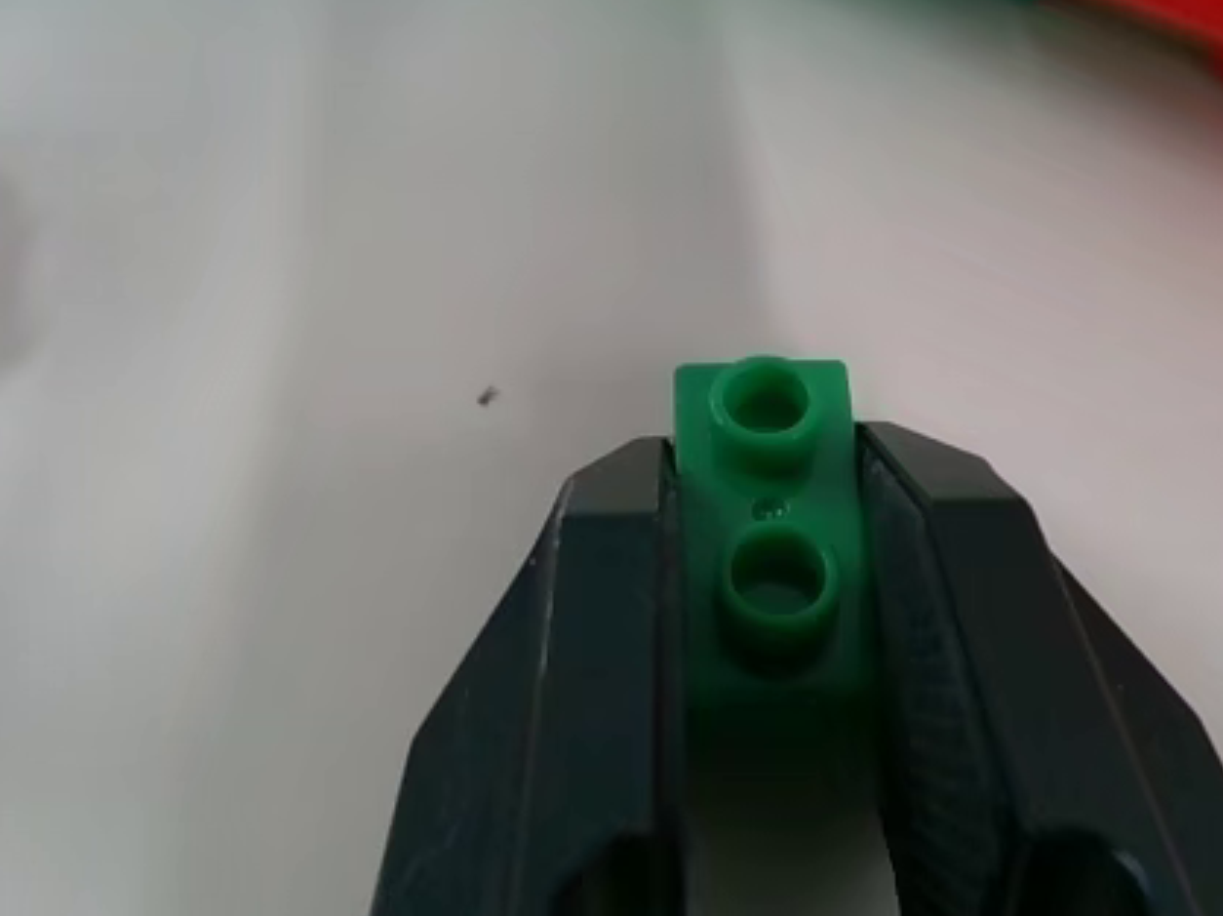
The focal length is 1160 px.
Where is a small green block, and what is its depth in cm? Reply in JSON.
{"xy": [776, 657], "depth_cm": 8.0}
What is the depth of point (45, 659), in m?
0.109
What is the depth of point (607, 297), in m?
0.129
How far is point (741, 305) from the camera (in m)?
0.125
